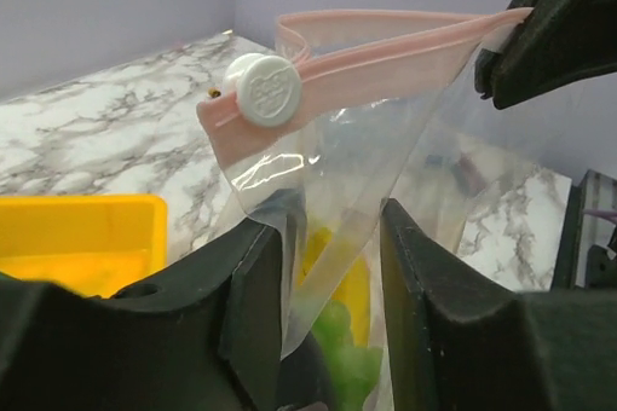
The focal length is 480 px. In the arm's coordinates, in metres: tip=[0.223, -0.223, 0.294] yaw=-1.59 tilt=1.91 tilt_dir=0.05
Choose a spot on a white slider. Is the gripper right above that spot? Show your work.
White slider: at (266, 88)
Where the gripper would land: below the picture
Error right in the picture ≈ -0.024 m
Error up in the picture ≈ -0.022 m, ignoring height (the point only appears above the landing spot because of the viewpoint)
Picture right, in the arm's axes = (cos(yaw), sin(yaw)) = (cos(-1.59), sin(-1.59)) = (-0.019, -1.000)
Picture up, in the arm's axes = (-sin(yaw), cos(yaw)) = (1.000, -0.019)
Move = error right × picture right + error up × picture up = -0.024 × (-0.019, -1.000) + (-0.022) × (1.000, -0.019) = (-0.022, 0.024) m
Target = tip + move = (0.223, -0.223) + (-0.022, 0.024) = (0.201, -0.199) m
Distance to move = √((-0.022)² + 0.024²) = 0.033 m
Lined up (within 0.02 m)? 0.033 ≥ 0.02, so no
